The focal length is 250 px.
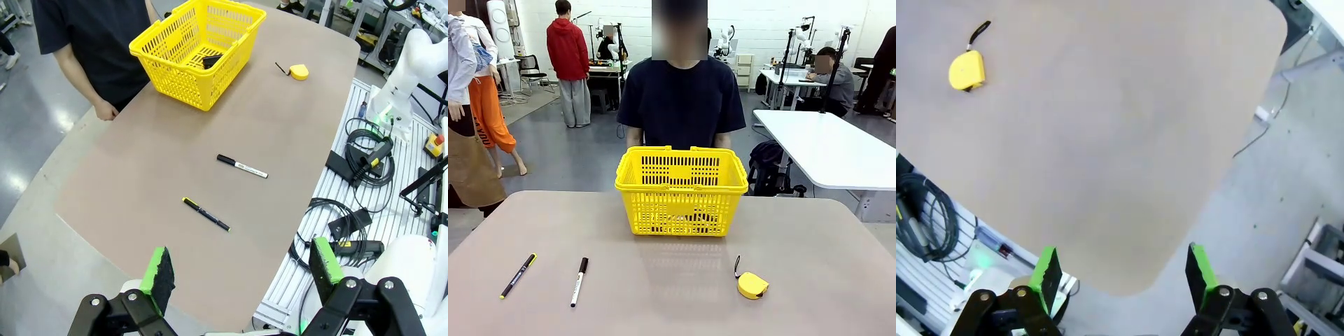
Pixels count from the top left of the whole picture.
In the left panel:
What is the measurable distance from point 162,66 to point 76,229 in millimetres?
466

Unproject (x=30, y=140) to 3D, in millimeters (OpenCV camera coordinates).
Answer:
(-1653, -265, 1739)

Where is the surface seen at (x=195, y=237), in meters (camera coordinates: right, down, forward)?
(-0.064, 0.152, 0.564)

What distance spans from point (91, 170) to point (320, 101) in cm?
71.4

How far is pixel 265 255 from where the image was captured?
546mm

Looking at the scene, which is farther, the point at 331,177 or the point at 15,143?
the point at 15,143

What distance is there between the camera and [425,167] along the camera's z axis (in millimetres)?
807

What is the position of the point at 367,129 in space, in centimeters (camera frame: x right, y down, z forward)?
(55.9, -16.0, 86.7)

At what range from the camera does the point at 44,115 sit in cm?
185.5

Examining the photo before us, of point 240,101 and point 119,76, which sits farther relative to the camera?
point 119,76

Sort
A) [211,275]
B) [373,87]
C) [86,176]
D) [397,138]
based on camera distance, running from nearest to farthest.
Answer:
[211,275] → [86,176] → [397,138] → [373,87]

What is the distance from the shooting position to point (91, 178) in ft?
2.051

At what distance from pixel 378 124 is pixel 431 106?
4.685 feet

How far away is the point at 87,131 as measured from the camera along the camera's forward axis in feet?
5.786

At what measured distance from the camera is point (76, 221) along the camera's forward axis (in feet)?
1.883

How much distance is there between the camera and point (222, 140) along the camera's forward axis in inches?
26.58

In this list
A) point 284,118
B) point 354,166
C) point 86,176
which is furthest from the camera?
point 354,166

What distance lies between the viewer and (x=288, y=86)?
0.768 m

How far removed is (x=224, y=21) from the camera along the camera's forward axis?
73.6cm

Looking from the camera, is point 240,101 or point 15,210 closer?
point 240,101

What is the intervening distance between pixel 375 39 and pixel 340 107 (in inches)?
75.32

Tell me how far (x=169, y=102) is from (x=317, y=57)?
56.8 cm

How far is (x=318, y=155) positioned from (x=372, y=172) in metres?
0.299
